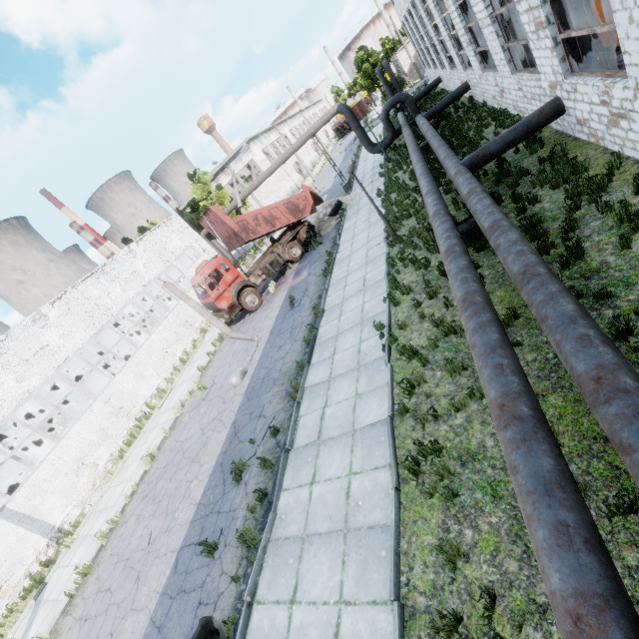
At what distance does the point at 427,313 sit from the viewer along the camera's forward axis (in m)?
8.46

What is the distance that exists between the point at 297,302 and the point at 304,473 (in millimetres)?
9371

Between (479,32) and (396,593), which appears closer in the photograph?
(396,593)

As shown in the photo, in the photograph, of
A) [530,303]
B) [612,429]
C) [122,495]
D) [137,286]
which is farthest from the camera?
[137,286]

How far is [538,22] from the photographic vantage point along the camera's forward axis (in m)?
8.30

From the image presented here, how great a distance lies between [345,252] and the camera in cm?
1609

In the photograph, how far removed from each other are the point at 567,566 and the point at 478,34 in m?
20.7

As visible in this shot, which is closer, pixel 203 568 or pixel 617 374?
pixel 617 374

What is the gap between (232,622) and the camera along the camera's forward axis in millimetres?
5832

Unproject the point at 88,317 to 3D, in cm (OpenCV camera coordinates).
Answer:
(-1385, -15, 1914)

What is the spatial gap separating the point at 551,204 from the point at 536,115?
3533 mm

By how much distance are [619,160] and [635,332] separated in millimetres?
5222

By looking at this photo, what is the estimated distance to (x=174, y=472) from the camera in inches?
457

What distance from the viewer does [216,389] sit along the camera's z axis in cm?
1460

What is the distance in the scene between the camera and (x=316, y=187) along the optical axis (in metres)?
39.6

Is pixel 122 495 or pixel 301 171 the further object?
pixel 301 171

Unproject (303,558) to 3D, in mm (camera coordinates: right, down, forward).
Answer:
(-303, 4394, 5871)

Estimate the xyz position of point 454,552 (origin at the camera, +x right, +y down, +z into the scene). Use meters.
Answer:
(1.78, 3.07, 4.21)

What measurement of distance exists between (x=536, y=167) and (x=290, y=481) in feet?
38.0

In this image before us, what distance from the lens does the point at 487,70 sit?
15.1 m

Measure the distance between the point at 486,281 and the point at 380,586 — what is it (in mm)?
6613

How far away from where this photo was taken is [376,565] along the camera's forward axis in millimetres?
4965

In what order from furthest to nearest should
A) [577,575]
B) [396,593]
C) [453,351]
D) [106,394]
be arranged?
[106,394] → [453,351] → [396,593] → [577,575]
